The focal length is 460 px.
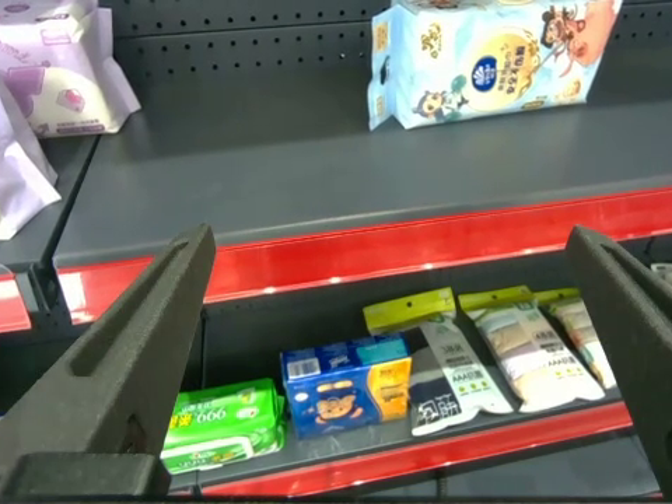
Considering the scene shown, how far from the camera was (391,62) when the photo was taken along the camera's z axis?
1.390 ft

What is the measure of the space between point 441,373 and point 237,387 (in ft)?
0.963

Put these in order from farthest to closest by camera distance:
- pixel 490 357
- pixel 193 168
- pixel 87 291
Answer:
pixel 490 357 > pixel 193 168 > pixel 87 291

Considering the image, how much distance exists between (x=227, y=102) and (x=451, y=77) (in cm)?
24.3

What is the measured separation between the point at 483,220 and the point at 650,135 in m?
0.218

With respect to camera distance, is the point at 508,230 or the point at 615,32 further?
the point at 615,32

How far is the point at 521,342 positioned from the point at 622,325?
66.7 cm

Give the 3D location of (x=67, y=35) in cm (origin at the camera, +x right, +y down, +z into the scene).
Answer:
(-22.8, -18.5, 40.5)

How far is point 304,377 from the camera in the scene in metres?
0.558

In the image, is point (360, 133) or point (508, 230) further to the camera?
point (360, 133)

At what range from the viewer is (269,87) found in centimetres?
53.2

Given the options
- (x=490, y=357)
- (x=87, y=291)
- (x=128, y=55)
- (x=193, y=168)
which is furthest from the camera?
(x=490, y=357)

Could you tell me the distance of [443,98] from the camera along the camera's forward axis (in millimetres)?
426

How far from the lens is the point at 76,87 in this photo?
0.432m

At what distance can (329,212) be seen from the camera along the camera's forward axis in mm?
349

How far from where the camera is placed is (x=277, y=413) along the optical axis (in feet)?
1.931

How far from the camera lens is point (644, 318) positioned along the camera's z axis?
0.297ft

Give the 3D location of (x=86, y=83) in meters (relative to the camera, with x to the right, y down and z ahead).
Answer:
(-0.227, -0.154, 0.431)

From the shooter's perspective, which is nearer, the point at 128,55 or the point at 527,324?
the point at 128,55

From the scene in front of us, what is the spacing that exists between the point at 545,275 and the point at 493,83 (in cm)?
50.7

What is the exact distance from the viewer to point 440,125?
0.451 metres

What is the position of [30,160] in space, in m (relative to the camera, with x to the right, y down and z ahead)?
(-0.234, -0.070, 0.363)

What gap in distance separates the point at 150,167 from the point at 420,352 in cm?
47.1
